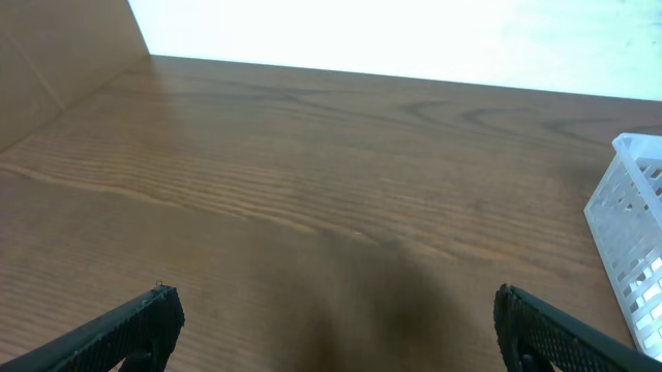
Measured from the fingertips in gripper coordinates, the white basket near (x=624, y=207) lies 248 mm to the right, 68 mm down and 177 mm forward.
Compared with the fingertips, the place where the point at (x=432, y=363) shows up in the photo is lower.
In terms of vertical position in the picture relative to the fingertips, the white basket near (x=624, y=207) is further up.
